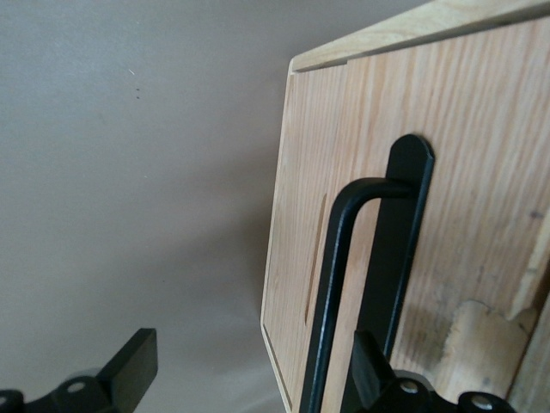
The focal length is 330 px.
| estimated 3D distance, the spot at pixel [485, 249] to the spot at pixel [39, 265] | 40.4 cm. |
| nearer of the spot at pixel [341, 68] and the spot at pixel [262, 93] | The spot at pixel [341, 68]. |
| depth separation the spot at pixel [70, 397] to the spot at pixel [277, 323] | 27.0 cm. |
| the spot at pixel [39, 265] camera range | 35.2 cm. |
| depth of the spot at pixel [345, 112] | 21.5 cm. |
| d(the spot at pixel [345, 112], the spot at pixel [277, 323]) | 24.5 cm. |
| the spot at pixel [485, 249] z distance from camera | 11.2 cm. |
